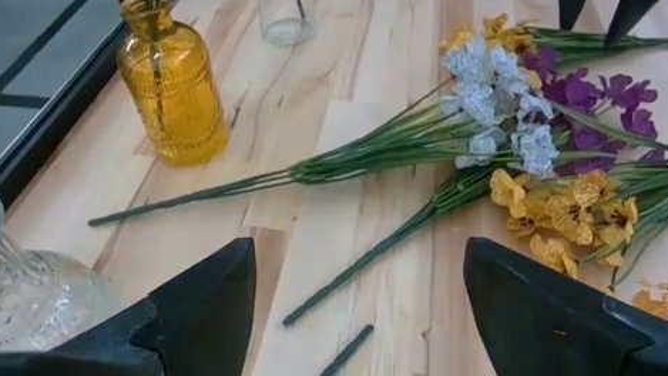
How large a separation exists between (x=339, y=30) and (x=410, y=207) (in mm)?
250

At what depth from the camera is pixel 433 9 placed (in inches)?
20.51

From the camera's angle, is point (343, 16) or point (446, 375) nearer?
point (446, 375)

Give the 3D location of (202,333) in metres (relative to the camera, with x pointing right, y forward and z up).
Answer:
(-0.020, 0.071, -0.023)

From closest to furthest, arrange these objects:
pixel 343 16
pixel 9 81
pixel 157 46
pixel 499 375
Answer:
pixel 499 375, pixel 157 46, pixel 343 16, pixel 9 81

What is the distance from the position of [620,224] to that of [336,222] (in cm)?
17.9

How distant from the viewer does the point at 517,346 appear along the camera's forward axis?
0.278 ft

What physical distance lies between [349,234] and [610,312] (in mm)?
257

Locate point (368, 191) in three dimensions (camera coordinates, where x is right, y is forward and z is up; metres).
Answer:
(0.025, 0.350, -0.003)

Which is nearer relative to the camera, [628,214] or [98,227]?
[628,214]

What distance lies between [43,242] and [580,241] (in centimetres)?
36.5

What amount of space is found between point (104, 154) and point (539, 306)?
38.7cm

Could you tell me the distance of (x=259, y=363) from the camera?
269 millimetres

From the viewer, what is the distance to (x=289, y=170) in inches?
13.54

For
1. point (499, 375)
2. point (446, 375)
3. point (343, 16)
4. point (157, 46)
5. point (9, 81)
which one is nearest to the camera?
point (499, 375)

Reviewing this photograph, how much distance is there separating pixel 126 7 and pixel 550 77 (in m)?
0.324

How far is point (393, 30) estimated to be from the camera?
495 mm

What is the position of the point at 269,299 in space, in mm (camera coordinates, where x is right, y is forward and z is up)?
(-41, 295, -71)

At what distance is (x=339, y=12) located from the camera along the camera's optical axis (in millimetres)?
524

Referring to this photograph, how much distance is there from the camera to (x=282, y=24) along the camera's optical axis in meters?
0.483

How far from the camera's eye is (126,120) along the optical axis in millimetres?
412

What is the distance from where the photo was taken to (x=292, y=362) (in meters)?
0.269

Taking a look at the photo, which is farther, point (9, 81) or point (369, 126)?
point (9, 81)
